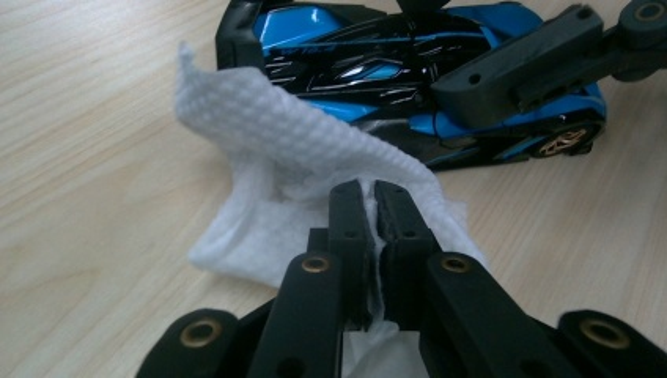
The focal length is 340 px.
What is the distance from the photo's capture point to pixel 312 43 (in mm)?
113

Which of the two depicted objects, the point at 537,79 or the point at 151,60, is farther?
the point at 151,60

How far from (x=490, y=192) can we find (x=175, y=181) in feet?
0.370

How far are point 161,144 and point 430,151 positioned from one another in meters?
0.093

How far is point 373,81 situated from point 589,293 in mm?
101

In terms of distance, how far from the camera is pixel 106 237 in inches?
4.04

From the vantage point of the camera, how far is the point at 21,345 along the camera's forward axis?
0.087 metres

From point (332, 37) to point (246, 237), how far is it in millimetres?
73

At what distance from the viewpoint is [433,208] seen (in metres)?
0.100

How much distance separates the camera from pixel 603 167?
14.1 centimetres

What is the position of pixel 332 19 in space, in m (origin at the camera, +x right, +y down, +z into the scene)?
(0.000, -0.059, 0.120)

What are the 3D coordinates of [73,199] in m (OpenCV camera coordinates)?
(-0.082, 0.003, 0.107)

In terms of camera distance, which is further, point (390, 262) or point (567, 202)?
point (567, 202)

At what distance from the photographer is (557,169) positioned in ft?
0.451

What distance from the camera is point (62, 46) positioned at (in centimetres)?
13.5

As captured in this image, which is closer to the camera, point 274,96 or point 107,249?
point 274,96

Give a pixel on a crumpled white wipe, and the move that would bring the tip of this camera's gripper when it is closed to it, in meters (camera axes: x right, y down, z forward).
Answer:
(291, 158), offset (-0.021, -0.014, -0.024)

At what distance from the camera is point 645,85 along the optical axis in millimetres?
171
